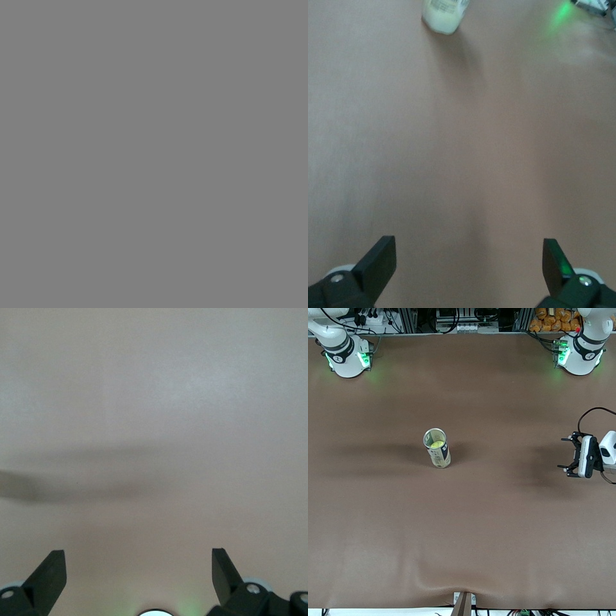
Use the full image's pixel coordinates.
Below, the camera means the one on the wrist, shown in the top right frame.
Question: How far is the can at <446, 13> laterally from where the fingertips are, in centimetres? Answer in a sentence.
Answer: Seen from the wrist camera, the can at <446, 13> is offset from the fingertips by 5.7cm to the left.

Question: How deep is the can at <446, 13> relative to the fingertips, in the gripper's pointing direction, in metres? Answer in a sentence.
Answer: Along the tool axis, the can at <446, 13> sits beyond the tool tip by 0.283m.

